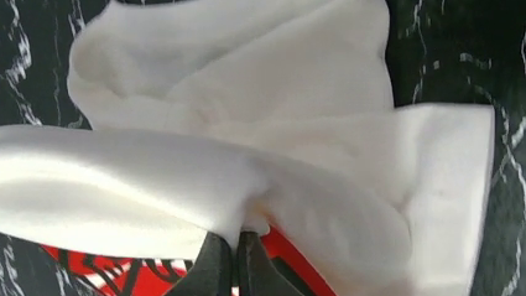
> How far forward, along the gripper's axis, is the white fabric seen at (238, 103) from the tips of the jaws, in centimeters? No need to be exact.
14 centimeters
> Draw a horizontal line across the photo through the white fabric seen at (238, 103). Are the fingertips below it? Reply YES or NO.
YES
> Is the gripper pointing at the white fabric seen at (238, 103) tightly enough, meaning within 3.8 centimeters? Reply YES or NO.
NO
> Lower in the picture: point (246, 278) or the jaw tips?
point (246, 278)
